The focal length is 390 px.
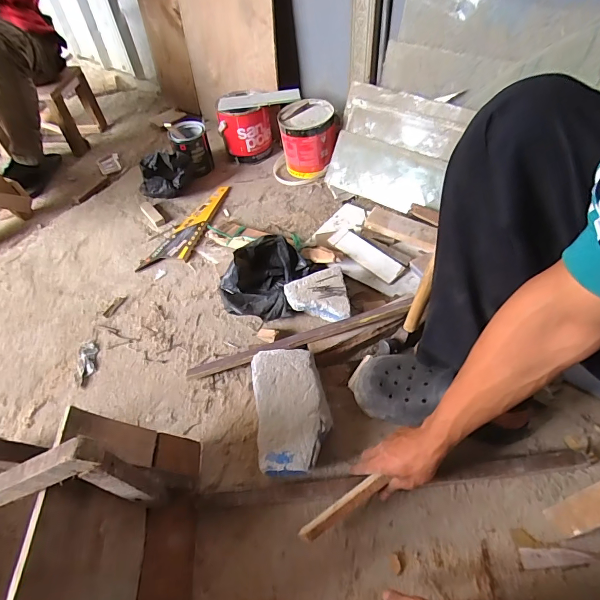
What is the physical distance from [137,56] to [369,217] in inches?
50.61

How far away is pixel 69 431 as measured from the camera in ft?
1.674

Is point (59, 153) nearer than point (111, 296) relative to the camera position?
No

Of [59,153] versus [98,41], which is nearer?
[59,153]

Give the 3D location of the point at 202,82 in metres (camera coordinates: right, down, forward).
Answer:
(-0.329, -0.736, 1.310)

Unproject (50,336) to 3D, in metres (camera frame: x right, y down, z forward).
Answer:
(-0.537, 0.078, 0.836)

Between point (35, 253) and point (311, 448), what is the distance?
89.9 centimetres

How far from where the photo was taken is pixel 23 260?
1.004 metres

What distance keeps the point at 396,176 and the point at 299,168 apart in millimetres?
273

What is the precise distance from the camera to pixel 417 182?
3.288ft

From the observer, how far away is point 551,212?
0.338 m

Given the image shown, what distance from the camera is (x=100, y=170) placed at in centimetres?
129.4

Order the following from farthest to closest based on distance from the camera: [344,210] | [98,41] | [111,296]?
1. [98,41]
2. [344,210]
3. [111,296]

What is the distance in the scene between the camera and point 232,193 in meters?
1.103

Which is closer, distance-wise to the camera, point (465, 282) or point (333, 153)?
point (465, 282)

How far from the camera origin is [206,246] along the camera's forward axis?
3.174 feet

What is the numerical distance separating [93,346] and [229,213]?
1.560 feet

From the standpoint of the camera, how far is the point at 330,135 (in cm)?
104.1

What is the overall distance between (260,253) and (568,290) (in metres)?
0.611

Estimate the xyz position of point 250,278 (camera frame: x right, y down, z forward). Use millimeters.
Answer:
(-110, -48, 867)

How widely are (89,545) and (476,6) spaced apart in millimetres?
1176

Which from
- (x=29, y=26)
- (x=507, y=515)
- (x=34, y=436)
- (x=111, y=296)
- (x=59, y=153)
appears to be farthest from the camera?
(x=59, y=153)

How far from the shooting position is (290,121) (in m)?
1.051
